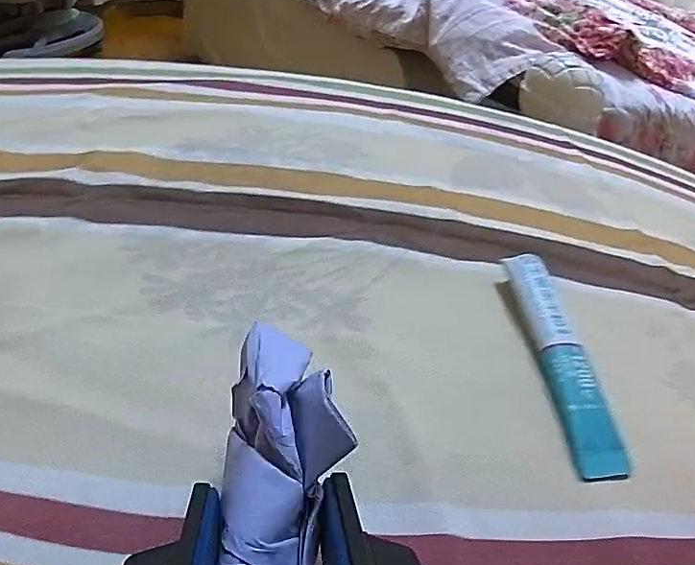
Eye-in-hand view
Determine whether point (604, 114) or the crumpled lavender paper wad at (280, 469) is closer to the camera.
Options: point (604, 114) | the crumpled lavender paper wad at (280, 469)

the crumpled lavender paper wad at (280, 469)

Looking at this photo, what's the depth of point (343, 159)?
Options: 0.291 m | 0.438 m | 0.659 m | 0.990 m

0.291 m

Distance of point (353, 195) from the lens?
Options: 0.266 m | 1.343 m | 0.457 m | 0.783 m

0.266 m

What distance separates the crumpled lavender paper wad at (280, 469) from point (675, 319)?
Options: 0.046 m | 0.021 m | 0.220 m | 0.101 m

0.220 m

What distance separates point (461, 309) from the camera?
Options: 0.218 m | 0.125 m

0.218 m

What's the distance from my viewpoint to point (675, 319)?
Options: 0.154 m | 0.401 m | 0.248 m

0.248 m

